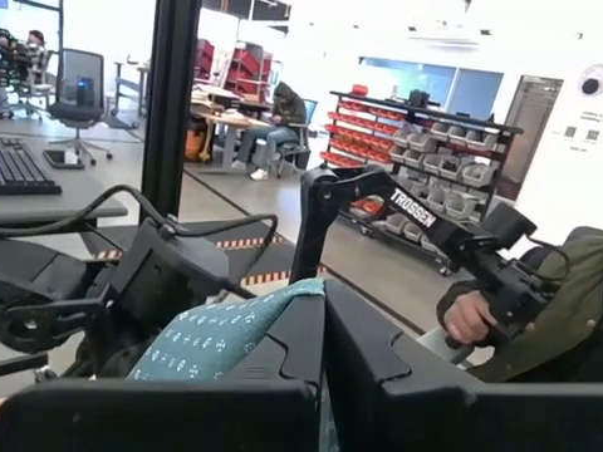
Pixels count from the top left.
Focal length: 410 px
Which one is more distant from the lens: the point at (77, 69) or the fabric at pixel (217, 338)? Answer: the point at (77, 69)
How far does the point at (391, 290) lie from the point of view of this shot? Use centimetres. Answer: around 279.3 centimetres
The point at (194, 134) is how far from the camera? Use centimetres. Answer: around 456.0 centimetres
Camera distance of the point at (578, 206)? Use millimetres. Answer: around 2417 millimetres
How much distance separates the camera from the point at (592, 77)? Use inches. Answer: around 93.0 inches
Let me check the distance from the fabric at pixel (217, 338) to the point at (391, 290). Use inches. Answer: around 109.8 inches
